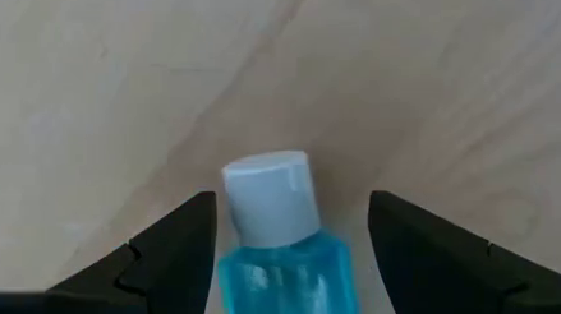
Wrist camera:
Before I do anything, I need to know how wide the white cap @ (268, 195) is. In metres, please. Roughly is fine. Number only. 0.02
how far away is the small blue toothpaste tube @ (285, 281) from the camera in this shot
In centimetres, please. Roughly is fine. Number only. 11
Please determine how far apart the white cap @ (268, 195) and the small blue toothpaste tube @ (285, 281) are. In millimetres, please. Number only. 23
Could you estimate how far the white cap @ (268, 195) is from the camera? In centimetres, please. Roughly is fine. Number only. 11
